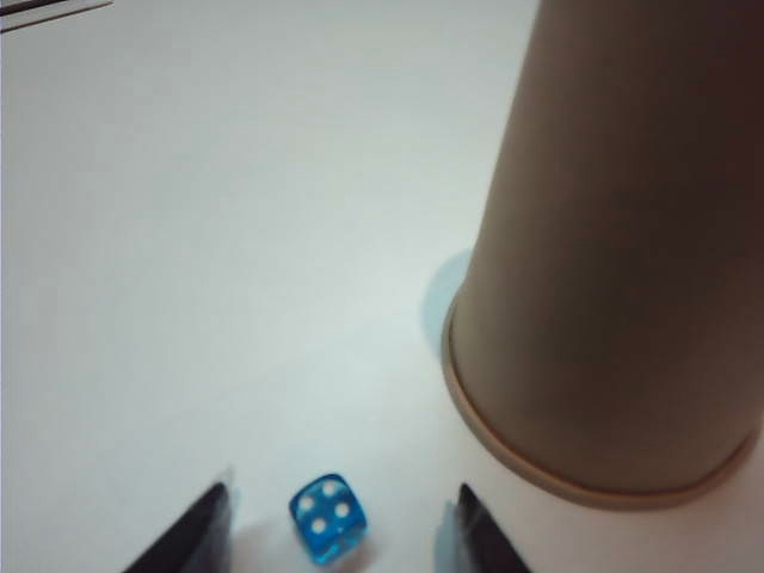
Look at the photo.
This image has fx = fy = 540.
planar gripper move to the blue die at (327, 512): 2 mm to the left; 4 mm down
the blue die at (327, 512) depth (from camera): 99 mm
